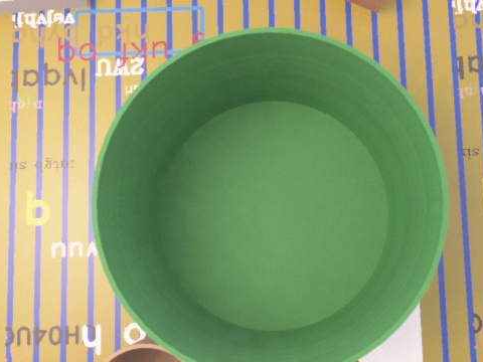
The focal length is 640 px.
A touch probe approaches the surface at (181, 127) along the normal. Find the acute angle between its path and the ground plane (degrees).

7

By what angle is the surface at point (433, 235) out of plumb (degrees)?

7

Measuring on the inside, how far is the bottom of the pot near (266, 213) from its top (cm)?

7.7

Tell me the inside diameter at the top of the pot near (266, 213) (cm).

13.7

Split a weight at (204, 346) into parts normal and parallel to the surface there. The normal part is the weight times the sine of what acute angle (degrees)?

7

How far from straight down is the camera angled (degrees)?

8

